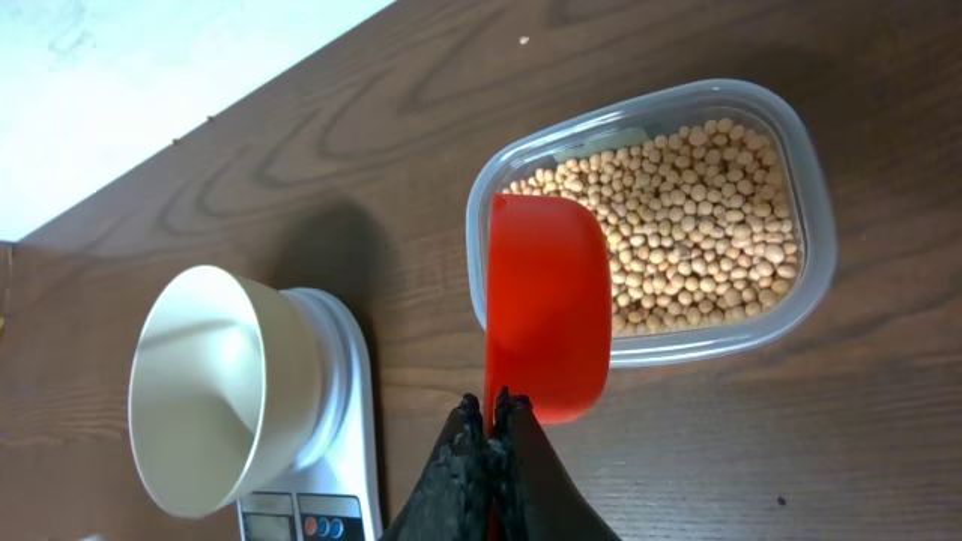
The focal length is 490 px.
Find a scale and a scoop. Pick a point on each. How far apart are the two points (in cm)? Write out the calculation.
Scale: pixel (319, 504), depth: about 36.2 cm
Scoop: pixel (549, 277), depth: about 10.2 cm
Difference in the image plane: about 21.9 cm
Depth difference = 36.2 - 10.2 = 26.0 cm
Straight-line distance = sqrt(difference in the image plane^2 + depth difference^2) = sqrt(21.9^2 + 26.0^2) = 34.0 cm
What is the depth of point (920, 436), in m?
0.211
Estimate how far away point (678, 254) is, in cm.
22.3
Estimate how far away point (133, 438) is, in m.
0.356
